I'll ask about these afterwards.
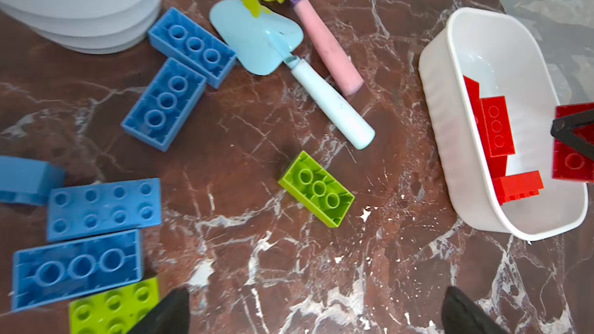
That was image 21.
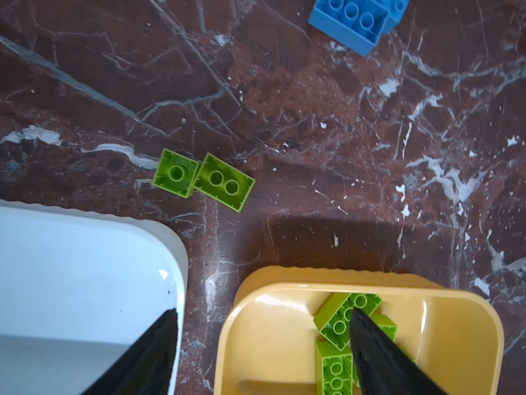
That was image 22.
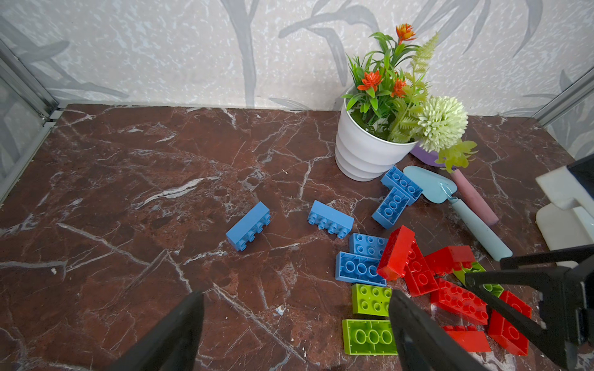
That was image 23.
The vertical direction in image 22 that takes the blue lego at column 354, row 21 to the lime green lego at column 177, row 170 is down.
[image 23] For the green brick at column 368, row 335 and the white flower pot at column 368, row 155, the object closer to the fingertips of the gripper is the green brick.
